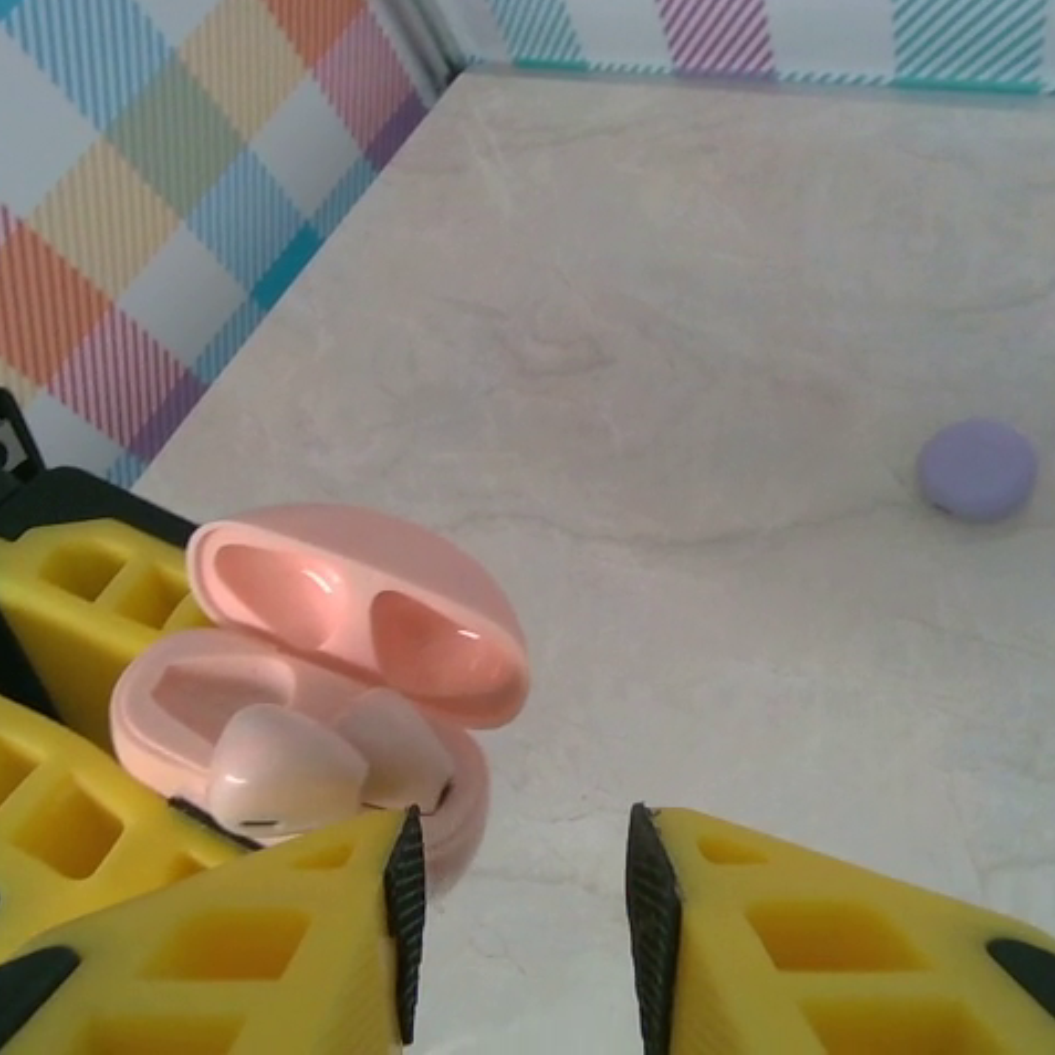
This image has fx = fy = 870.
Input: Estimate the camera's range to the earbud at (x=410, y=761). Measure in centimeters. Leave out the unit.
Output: 10.0
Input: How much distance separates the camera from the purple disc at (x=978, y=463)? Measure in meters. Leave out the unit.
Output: 0.399
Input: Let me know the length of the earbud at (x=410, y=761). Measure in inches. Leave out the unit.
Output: 0.6
